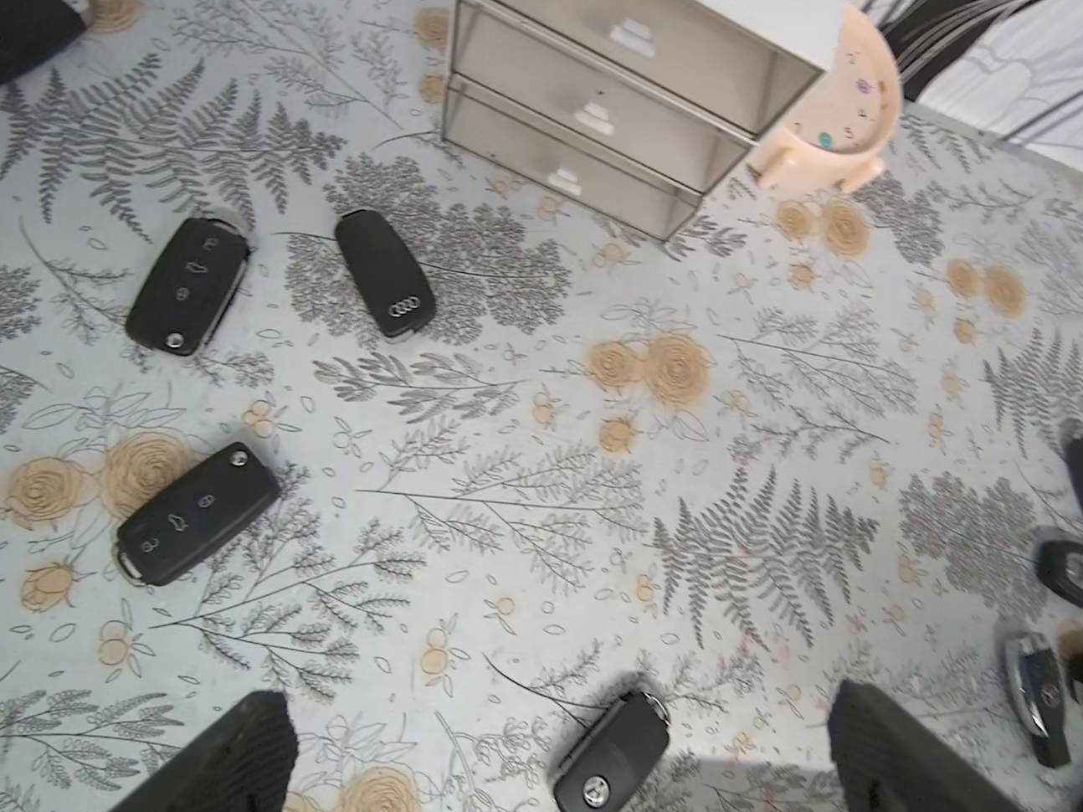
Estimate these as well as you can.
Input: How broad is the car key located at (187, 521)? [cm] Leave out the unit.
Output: 3.4
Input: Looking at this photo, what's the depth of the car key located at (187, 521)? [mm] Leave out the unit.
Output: 250
